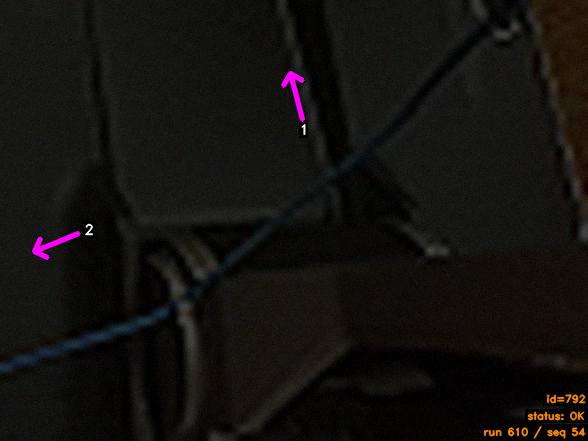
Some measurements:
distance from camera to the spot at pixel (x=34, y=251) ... 39.5 centimeters
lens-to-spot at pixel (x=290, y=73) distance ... 56.0 centimeters
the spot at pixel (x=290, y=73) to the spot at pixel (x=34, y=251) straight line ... 25.9 centimeters
